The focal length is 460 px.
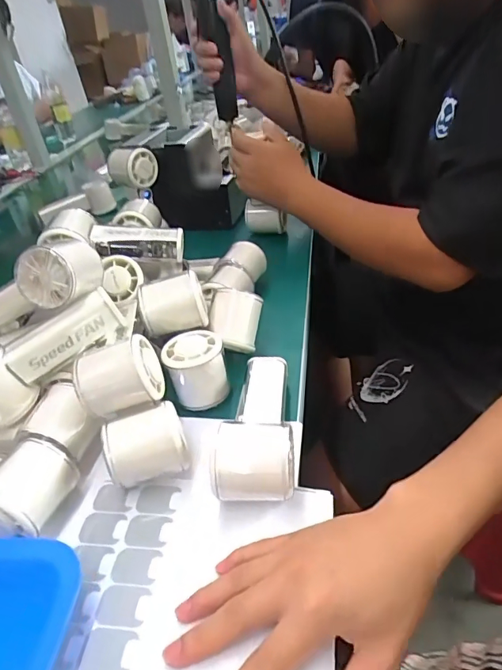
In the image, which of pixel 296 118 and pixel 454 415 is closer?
pixel 454 415

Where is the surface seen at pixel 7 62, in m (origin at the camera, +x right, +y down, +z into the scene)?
(-0.648, -0.723, 1.215)

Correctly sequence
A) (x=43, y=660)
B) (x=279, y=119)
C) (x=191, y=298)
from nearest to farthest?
(x=43, y=660) → (x=191, y=298) → (x=279, y=119)

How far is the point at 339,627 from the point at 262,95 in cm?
75.3

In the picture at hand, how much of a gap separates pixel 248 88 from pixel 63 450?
63.3 centimetres

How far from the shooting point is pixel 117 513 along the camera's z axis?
14.04 inches

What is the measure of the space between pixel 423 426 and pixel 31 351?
48.3 cm

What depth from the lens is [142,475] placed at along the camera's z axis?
0.367 meters

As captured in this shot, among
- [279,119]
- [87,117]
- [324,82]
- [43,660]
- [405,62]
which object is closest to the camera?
[43,660]

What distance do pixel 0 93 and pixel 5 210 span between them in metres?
0.316

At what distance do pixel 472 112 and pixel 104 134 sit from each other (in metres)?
1.368

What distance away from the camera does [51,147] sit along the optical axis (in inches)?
65.80

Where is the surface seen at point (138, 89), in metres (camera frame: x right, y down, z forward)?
(-0.538, -1.168, 2.176)

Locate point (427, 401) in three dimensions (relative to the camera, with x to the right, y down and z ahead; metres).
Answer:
(0.242, 0.092, 0.629)

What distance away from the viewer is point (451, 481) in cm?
29.4

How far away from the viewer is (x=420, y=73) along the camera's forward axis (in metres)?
0.674

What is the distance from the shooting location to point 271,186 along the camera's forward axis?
65.1cm

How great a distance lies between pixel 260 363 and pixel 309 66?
238.1 cm

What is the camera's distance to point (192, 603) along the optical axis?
28.6 cm

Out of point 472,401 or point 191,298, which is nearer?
point 191,298

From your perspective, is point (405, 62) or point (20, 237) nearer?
point (405, 62)

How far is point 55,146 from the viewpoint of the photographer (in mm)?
1669

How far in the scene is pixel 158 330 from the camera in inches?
17.57
